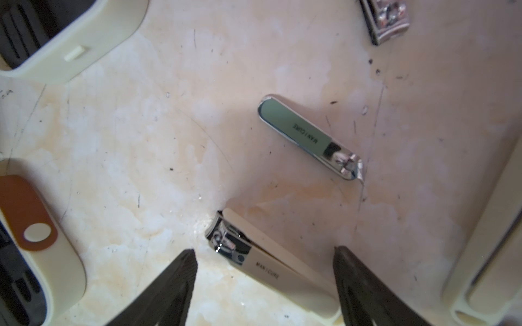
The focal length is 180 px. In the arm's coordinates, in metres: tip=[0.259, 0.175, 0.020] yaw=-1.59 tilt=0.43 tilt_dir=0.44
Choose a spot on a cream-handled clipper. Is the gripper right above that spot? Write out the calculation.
Cream-handled clipper: at (271, 271)
Where the gripper would land: (266, 252)
Gap right in the picture ≈ 0.003 m
Gap up in the picture ≈ -0.011 m
Picture right, in the arm's axes = (cos(yaw), sin(yaw)) = (cos(-1.59), sin(-1.59)) = (-0.019, -1.000)
Picture up, in the arm's axes = (-sin(yaw), cos(yaw)) = (1.000, -0.019)
Move = gap right · picture right + gap up · picture up = 0.003 · (-0.019, -1.000) + (-0.011) · (1.000, -0.019) = (-0.011, -0.003) m
Goal = tip + move = (0.259, 0.175) + (-0.011, -0.003) = (0.248, 0.172) m
Distance to move = √((-0.011)² + (-0.003)²) = 0.011 m
Lined up (within 0.02 m)? 0.011 < 0.02, so yes
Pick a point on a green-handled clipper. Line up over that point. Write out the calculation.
Green-handled clipper: at (307, 138)
Where the gripper would land: (266, 252)
Gap right in the picture ≈ 0.021 m
Gap up in the picture ≈ 0.061 m
Picture right, in the arm's axes = (cos(yaw), sin(yaw)) = (cos(-1.59), sin(-1.59)) = (-0.019, -1.000)
Picture up, in the arm's axes = (-sin(yaw), cos(yaw)) = (1.000, -0.019)
Move = gap right · picture right + gap up · picture up = 0.021 · (-0.019, -1.000) + 0.061 · (1.000, -0.019) = (0.061, -0.022) m
Goal = tip + move = (0.259, 0.175) + (0.061, -0.022) = (0.320, 0.153) m
Distance to move = √(0.061² + (-0.022)²) = 0.065 m
Lined up before moving (within 0.02 m)? 0.065 ≥ 0.02, so no
